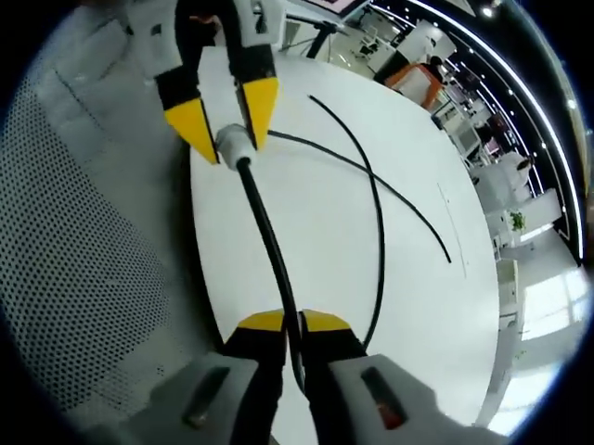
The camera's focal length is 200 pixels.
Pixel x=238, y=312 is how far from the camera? Around 16.7 cm
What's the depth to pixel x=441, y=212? Around 38.9 cm
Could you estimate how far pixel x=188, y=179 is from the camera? Around 19.0 cm
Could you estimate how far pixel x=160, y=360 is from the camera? Around 11.7 cm
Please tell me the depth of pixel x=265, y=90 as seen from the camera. Around 8.5 cm
